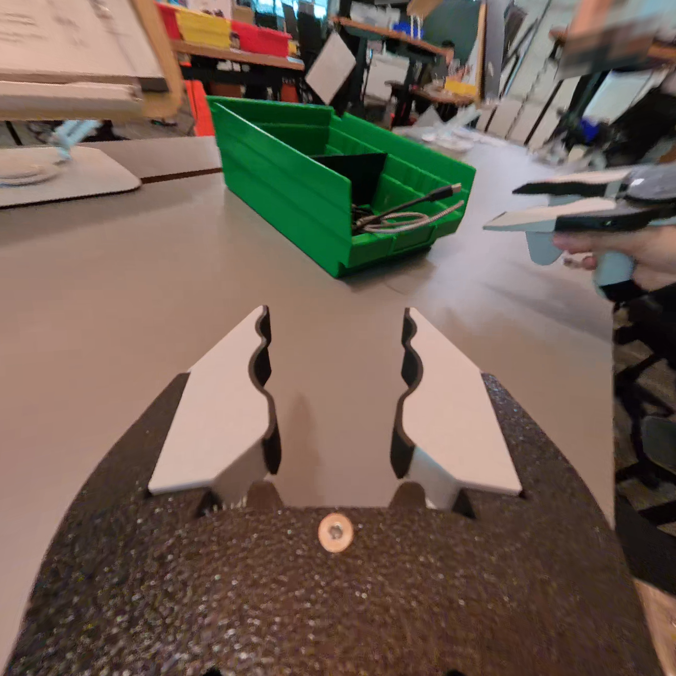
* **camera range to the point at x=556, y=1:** 4.05 m
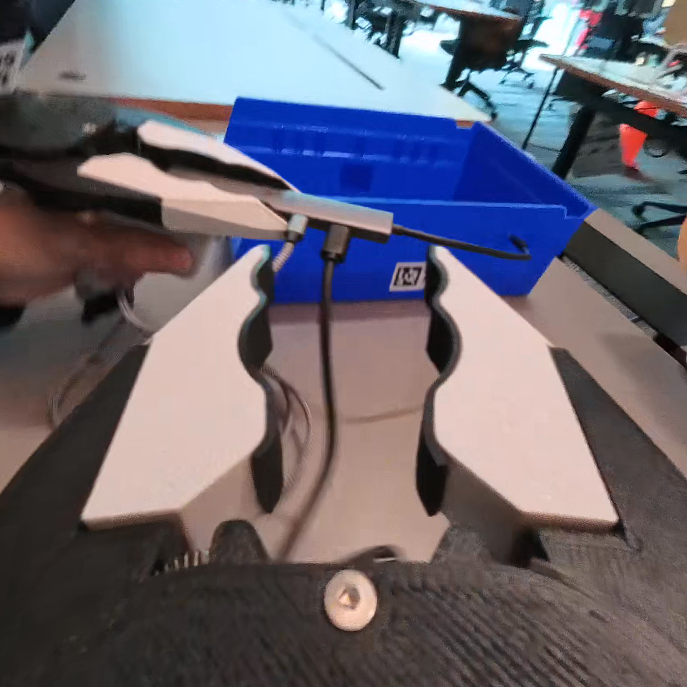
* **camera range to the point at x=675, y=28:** 1.47 m
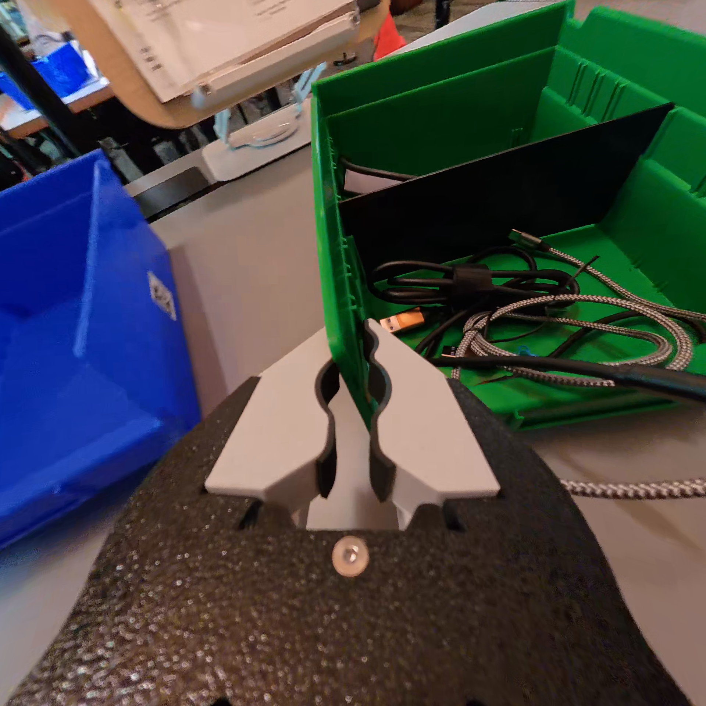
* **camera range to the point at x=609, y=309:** 0.19 m
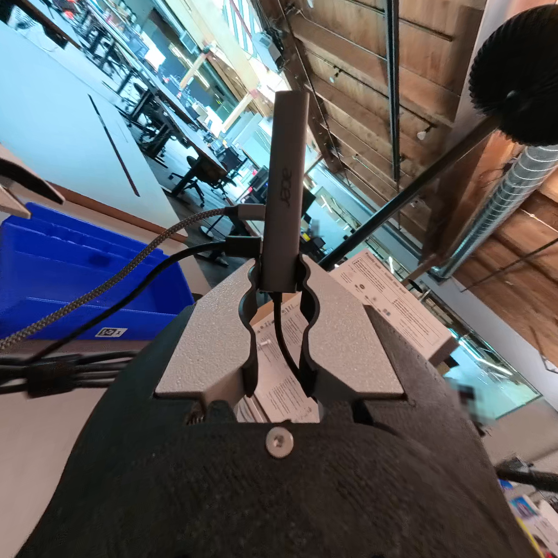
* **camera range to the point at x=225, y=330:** 0.08 m
